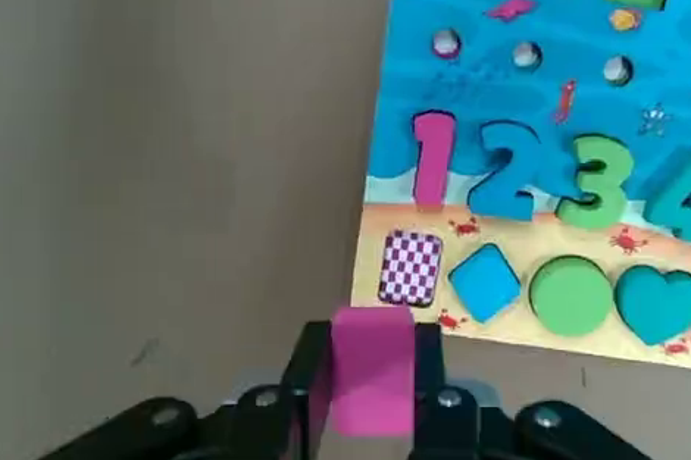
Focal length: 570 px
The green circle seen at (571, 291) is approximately 0.035 m in width.
